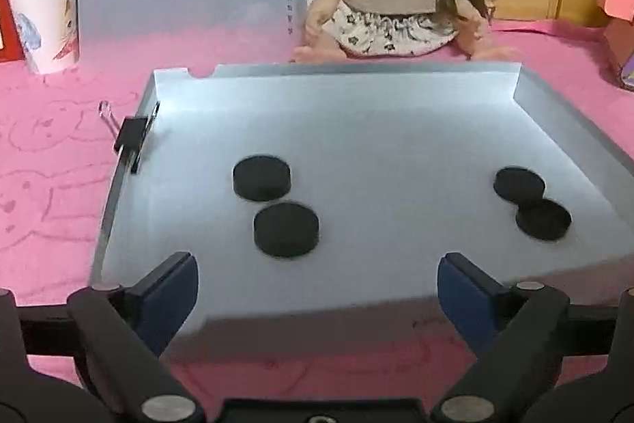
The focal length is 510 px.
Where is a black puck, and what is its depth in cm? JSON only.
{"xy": [287, 229], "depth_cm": 25.3}
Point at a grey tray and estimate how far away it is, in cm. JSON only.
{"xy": [393, 152], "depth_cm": 33.5}
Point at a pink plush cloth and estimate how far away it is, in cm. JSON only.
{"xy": [3, 204], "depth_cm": 27.3}
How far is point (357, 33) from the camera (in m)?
0.50
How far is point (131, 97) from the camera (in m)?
0.40
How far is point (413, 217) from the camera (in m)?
0.28
